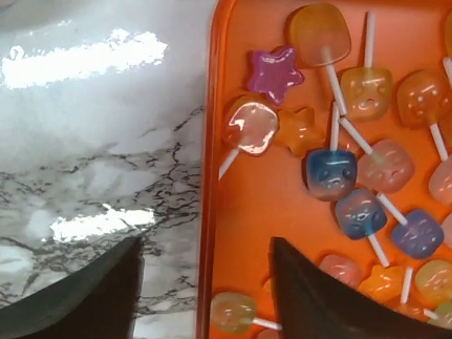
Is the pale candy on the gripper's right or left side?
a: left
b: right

b

